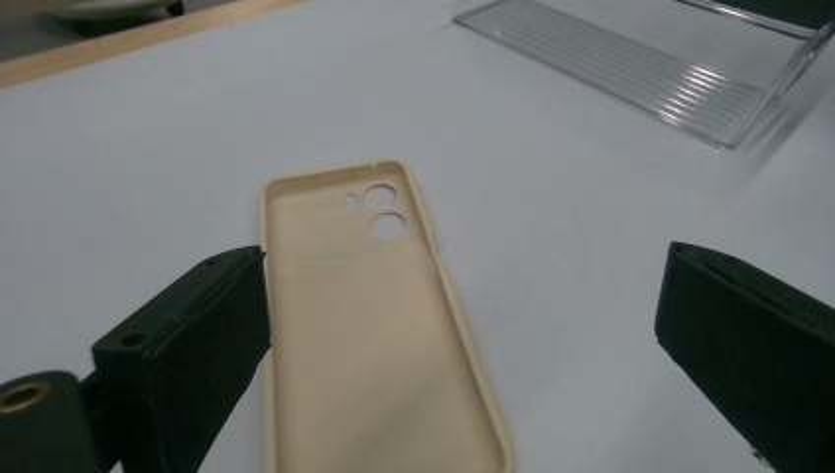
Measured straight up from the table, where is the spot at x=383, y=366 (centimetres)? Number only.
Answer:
0.0
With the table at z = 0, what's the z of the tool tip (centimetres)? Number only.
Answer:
7.4
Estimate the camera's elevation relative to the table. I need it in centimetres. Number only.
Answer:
16.5
